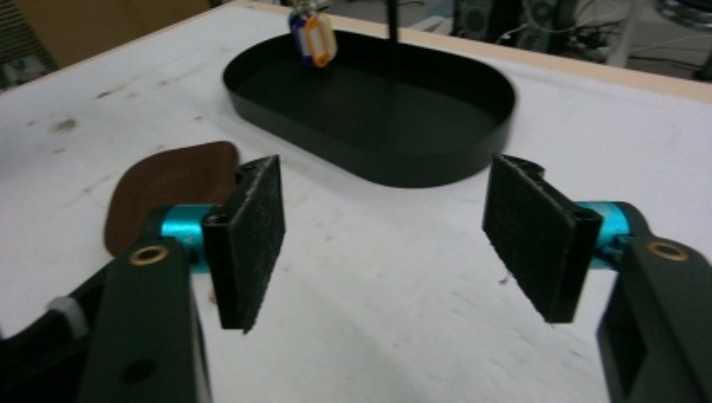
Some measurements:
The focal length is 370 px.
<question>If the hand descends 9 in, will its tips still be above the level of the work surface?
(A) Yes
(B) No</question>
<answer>B</answer>
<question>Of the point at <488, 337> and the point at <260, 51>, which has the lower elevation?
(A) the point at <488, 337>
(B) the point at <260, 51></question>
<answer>A</answer>
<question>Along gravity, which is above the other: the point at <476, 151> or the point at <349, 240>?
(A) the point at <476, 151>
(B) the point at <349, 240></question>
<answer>A</answer>
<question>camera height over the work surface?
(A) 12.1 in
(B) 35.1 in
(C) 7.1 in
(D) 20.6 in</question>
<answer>C</answer>
